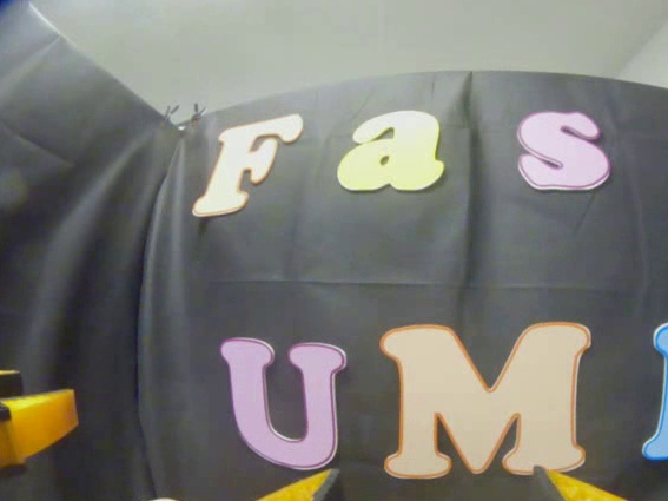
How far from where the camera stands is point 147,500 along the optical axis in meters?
0.714

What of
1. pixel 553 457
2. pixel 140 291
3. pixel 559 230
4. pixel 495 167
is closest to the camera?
pixel 553 457

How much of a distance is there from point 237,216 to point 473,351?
0.611 metres

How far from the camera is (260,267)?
0.797 meters

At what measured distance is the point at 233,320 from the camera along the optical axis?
780 millimetres

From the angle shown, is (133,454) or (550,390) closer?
(550,390)

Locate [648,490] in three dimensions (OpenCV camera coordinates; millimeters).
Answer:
(545, 482, 374)

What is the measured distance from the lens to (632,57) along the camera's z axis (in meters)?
1.461

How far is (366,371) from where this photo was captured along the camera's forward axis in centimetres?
65.1

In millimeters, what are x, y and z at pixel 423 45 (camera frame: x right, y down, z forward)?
(375, -1281, 1755)

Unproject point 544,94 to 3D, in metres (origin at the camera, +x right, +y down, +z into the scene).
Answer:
(0.452, -0.444, 0.733)

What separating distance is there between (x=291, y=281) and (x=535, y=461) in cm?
59.9

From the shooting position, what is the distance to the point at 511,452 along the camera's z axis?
0.513m

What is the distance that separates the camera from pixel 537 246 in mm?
622

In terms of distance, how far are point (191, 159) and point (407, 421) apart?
3.046 ft

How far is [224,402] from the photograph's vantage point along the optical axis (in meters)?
0.730

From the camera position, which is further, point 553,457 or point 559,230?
point 559,230

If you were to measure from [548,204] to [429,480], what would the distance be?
24.99 inches

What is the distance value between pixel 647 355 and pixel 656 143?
534mm

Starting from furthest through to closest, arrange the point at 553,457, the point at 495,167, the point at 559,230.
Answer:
1. the point at 495,167
2. the point at 559,230
3. the point at 553,457

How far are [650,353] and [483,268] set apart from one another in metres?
0.362

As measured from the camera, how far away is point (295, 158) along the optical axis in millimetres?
865

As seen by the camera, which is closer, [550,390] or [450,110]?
[550,390]
